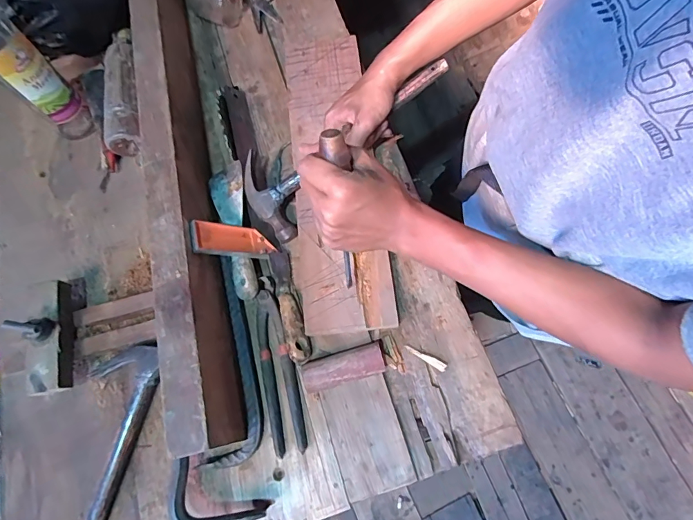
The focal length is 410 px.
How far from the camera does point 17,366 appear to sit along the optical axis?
534 millimetres

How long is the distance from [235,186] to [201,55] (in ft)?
1.02

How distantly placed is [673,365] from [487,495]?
1.10 m

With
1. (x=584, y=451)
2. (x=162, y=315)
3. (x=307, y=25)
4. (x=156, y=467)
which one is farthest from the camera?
(x=584, y=451)

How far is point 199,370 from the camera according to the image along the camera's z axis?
1.404 ft

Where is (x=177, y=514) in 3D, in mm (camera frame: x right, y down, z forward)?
(-181, 273, 442)

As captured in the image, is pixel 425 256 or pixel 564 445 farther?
pixel 564 445

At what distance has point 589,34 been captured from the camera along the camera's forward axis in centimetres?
25.9

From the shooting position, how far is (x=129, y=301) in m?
0.55

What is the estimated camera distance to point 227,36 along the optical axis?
0.72m

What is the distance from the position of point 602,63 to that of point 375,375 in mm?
390

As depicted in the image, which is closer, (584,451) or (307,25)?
(307,25)

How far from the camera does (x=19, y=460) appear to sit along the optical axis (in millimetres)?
528

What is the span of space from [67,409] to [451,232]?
533 mm

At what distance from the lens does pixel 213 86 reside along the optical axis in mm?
689

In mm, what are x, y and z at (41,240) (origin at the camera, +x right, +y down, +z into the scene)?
(-466, -30, 637)

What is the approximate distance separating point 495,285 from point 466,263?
1.36 inches

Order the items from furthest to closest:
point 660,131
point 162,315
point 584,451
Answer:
1. point 584,451
2. point 162,315
3. point 660,131

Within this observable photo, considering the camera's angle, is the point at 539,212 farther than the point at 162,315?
No

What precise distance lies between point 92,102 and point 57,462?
51.8 centimetres

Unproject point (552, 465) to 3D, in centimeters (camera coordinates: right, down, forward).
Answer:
(61.6, 61.4, 119.2)

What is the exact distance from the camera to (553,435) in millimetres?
1217

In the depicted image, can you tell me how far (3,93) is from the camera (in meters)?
0.70
